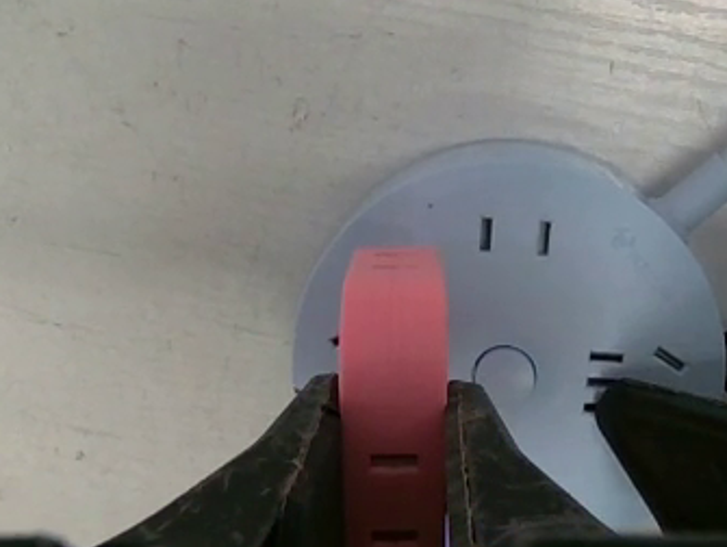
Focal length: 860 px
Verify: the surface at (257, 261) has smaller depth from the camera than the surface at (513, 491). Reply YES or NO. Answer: NO
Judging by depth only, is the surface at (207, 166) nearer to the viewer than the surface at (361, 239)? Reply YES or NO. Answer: NO
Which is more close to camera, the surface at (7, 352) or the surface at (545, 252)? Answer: surface at (545, 252)
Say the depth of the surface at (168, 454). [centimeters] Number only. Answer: 24.8
